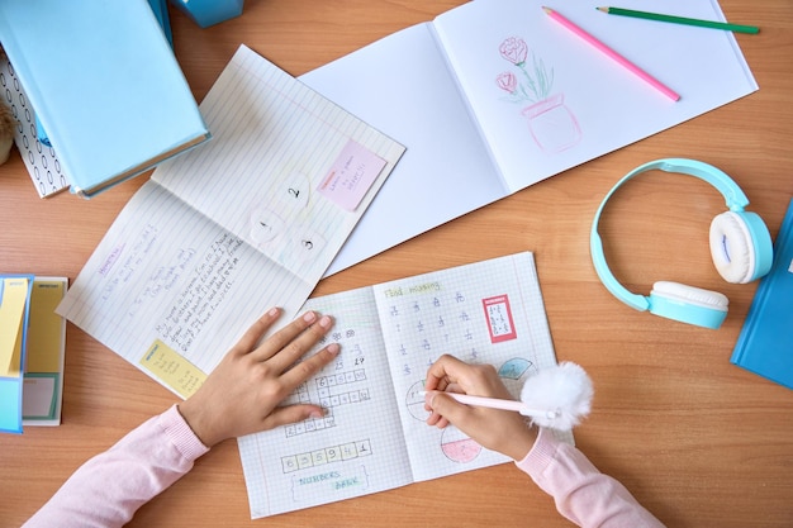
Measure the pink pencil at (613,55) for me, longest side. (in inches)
About 6.8 inches.
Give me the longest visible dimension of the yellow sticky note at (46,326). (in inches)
I'd say 3.8 inches.
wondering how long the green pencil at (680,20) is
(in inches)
Looks like 6.9 inches.
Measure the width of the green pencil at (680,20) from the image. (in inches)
Looks like 0.3 inches.
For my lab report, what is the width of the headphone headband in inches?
About 6.4 inches, judging by the image.
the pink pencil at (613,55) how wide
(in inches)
My estimate is 0.3 inches.
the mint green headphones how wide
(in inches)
6.4 inches or so.
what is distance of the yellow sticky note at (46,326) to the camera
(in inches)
Estimated at 36.6 inches.
